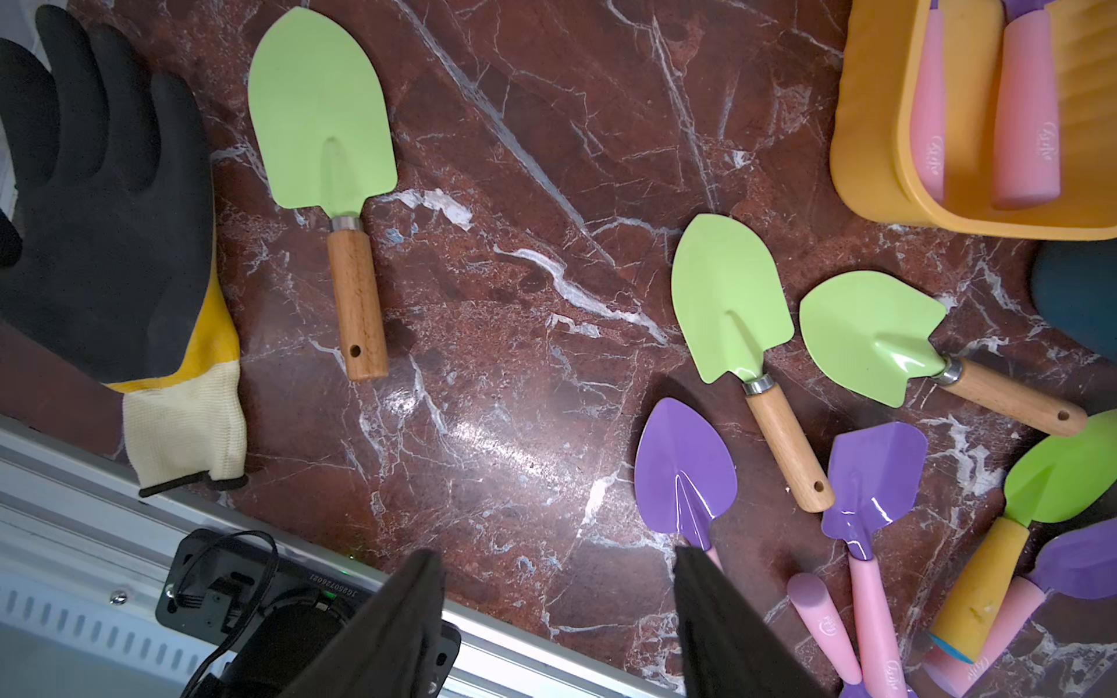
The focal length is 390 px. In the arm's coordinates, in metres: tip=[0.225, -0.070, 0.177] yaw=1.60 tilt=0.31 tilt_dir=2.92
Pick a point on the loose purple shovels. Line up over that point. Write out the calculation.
Loose purple shovels: at (686, 466)
Spot straight below the gripper: (536, 381)
Gap right in the picture ≈ 0.102 m
Gap up in the picture ≈ -0.056 m
Picture right, in the arm's axes = (cos(yaw), sin(yaw)) = (cos(1.60), sin(1.60)) = (-0.029, 1.000)
Picture up, in the arm's axes = (-sin(yaw), cos(yaw)) = (-1.000, -0.029)
Move = gap right × picture right + gap up × picture up = 0.102 × (-0.029, 1.000) + (-0.056) × (-1.000, -0.029) = (0.053, 0.104) m
Target = tip + move = (0.225, -0.070) + (0.053, 0.104) = (0.278, 0.034) m
Length of the move = √(0.053² + 0.104²) = 0.117 m
Lined up already (within 0.02 m)? 0.117 ≥ 0.02, so no
